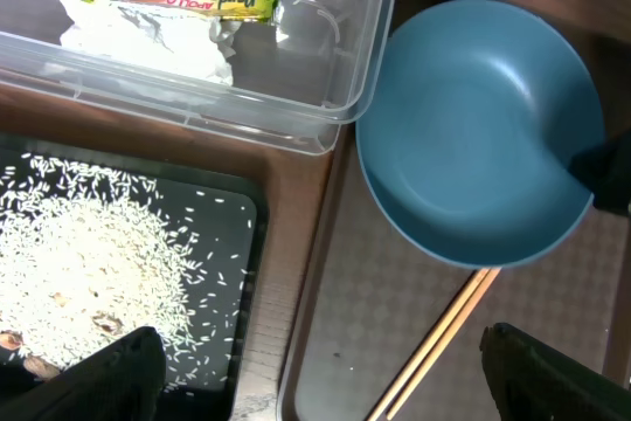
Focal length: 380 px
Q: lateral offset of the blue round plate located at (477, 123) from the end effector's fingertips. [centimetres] Right 13.8 centimetres.
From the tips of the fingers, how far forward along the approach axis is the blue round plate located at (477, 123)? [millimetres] 262 millimetres.
